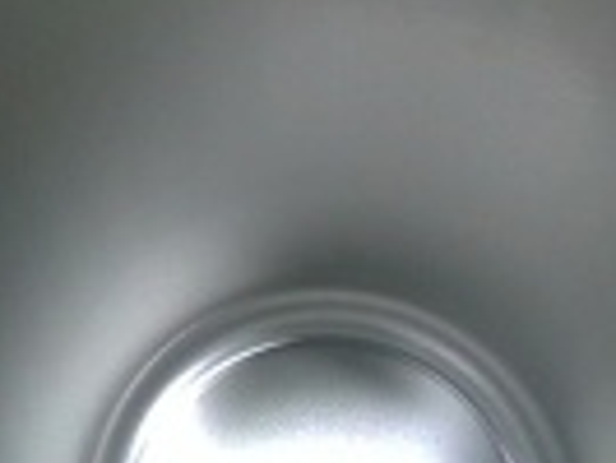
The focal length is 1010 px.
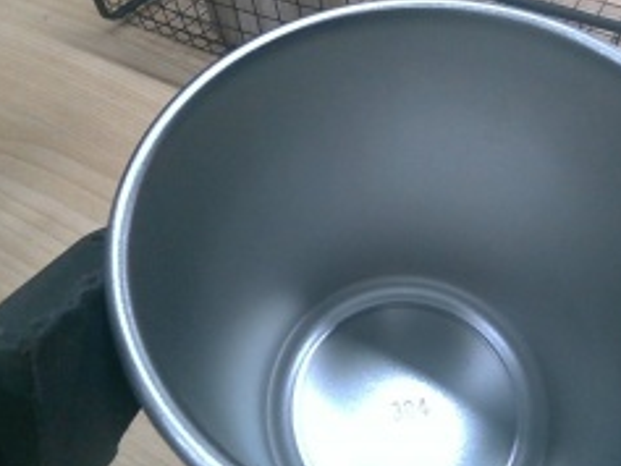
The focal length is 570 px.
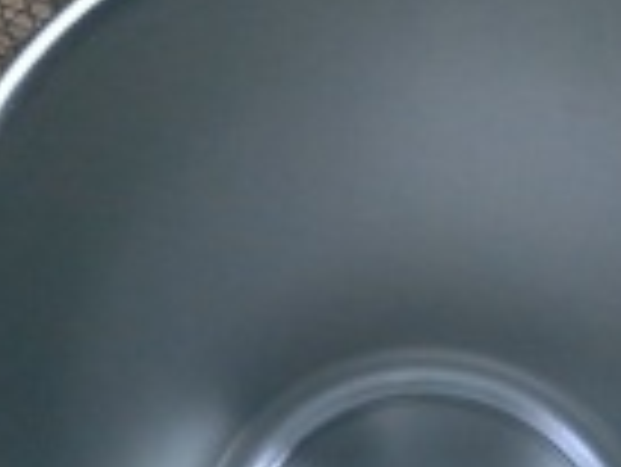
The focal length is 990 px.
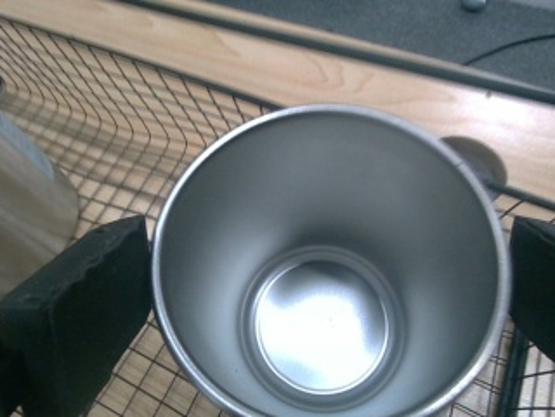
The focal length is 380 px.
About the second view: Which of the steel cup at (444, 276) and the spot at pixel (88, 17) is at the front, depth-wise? the steel cup at (444, 276)
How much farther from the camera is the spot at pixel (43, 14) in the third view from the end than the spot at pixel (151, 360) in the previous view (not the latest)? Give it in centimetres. 28.1 cm
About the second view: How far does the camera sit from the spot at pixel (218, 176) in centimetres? 8.8 cm
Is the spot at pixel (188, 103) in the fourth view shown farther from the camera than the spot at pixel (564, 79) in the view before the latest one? yes
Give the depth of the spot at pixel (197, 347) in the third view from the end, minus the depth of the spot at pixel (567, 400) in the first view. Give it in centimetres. -2.1 cm
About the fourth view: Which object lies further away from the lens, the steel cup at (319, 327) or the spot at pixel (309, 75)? the spot at pixel (309, 75)
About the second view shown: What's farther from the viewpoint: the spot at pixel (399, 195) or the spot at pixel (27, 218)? the spot at pixel (27, 218)
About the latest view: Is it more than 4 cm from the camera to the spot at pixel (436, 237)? yes
